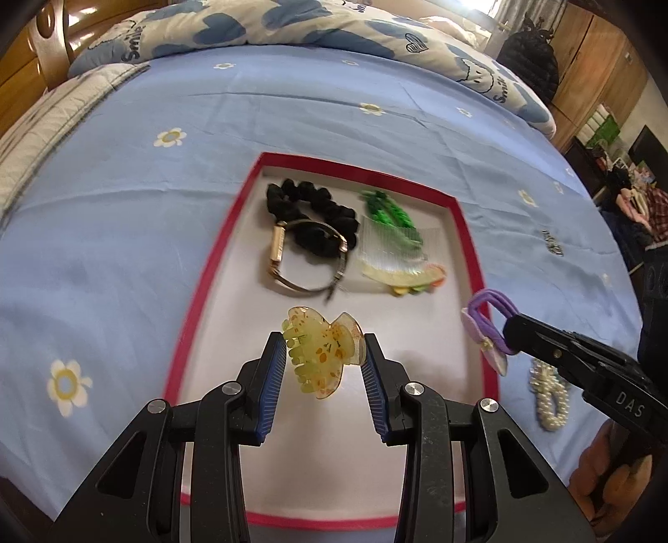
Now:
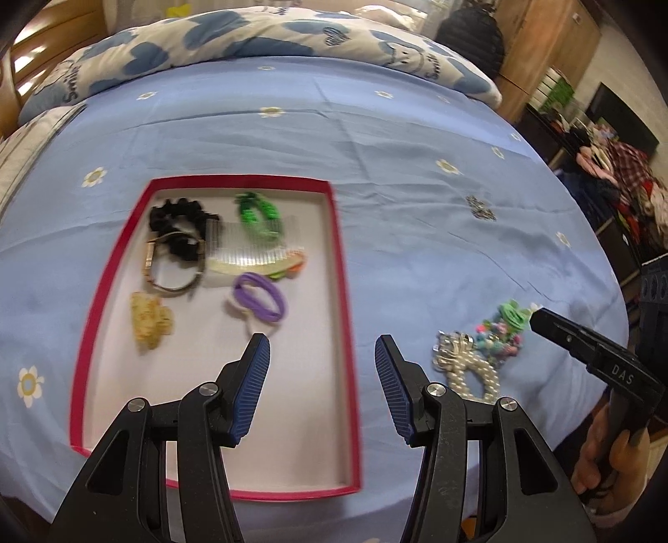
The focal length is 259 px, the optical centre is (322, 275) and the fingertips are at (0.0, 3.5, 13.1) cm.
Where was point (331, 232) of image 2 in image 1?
[462, 251]
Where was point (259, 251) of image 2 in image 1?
[402, 259]
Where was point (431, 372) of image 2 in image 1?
[527, 393]
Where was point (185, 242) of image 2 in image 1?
[321, 234]
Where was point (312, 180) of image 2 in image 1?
[440, 193]
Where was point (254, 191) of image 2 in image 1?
[382, 191]
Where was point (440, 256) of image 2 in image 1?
[529, 285]
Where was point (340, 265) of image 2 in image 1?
[479, 287]
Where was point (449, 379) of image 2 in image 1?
[539, 400]
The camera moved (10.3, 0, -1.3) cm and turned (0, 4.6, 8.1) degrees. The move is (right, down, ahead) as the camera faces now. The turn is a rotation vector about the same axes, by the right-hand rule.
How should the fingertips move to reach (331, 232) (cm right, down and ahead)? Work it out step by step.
In image 1: (462, 251)
Lens distortion: too large to triangulate
Estimated depth ~ 24.7 cm
Right of the camera = (x - centre x) * depth / focal length = (331 - 322) * 24.7 / 259 = 0.9 cm
Down from the camera = (y - centre y) * depth / focal length = (232 - 275) * 24.7 / 259 = -4.1 cm
From the fingertips = (right, down, depth) - fingertips = (0.9, -4.1, 24.7) - (0.0, 3.5, 13.1) = (0.9, -7.6, 11.6) cm
Between the fingers? no
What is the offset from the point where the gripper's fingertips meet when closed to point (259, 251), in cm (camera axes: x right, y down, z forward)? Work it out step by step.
In image 1: (402, 259)
Lens distortion: small
With the camera's turn undone = (402, 259) rotated by (0, -4.6, -8.1) degrees = (377, 250)
Shift in x = 377 - 259 = 118 px
Pixels from centre = 377 - 322 = 55 px
Depth = (focal length * move right - pixels from centre * move ahead) / shift = (259 * 10.3 - 55 * (-1.3)) / 118 = (2667.7 - (-71.5)) / 118 = 2739.2 / 118 = 23.2 cm
Right of the camera ~ -5.8 cm
Down from the camera ~ -2.1 cm
From the fingertips = (right, down, depth) - fingertips = (-5.8, -2.1, 23.2) - (0.0, 3.5, 13.1) = (-5.8, -5.6, 10.1) cm
Between the fingers? no
